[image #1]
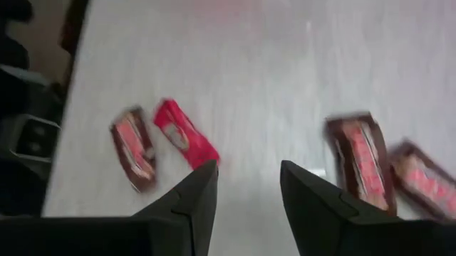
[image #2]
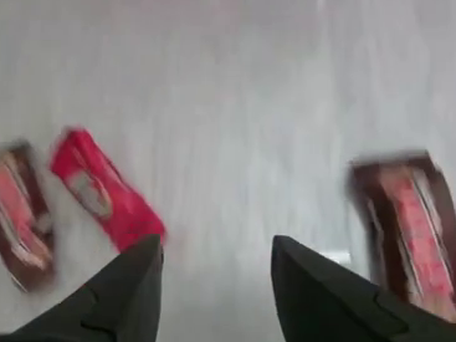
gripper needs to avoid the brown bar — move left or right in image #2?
left
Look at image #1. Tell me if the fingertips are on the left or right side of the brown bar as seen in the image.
left
